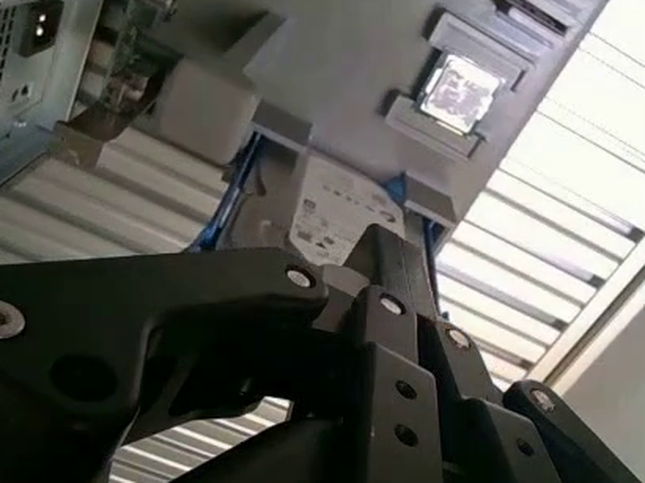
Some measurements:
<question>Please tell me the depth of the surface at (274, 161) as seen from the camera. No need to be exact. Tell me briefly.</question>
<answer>Around 0.32 meters.</answer>
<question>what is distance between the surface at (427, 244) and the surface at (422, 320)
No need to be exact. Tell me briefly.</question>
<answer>Somewhere around 0.21 meters.</answer>
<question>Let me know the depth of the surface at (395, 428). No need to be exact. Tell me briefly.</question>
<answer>It's about 0.08 meters away.</answer>
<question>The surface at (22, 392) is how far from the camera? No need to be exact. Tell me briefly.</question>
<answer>The surface at (22, 392) sits about 0.07 meters away.</answer>
